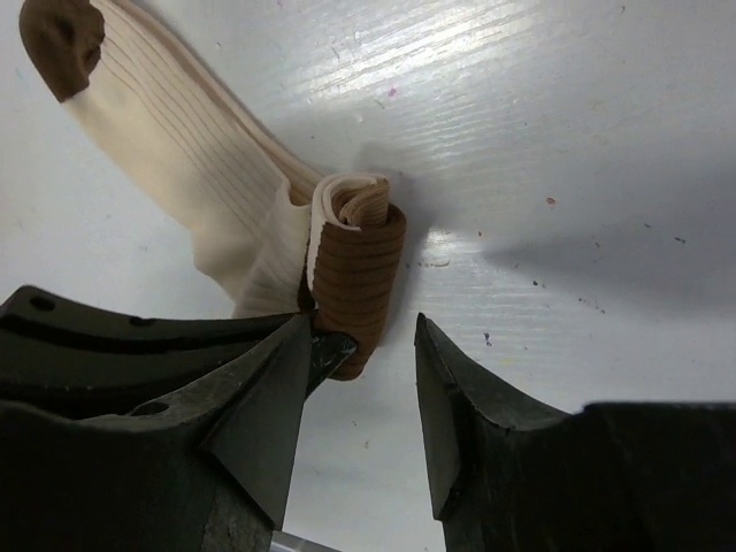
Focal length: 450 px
the spot at pixel <159, 271> depth: 11 inches
distance between the spot at pixel <205, 382> and the spot at pixel <472, 432>: 2 inches
the spot at pixel <159, 271>–the spot at pixel <542, 467> distance: 11 inches
distance camera to the spot at pixel <205, 382>: 4 inches
the spot at pixel <321, 257> camera distance: 6 inches
closer: the spot at pixel <240, 530> or the spot at pixel <17, 474>: the spot at pixel <17, 474>
true distance the spot at pixel <17, 474> to the spot at pixel <240, 530>: 2 inches
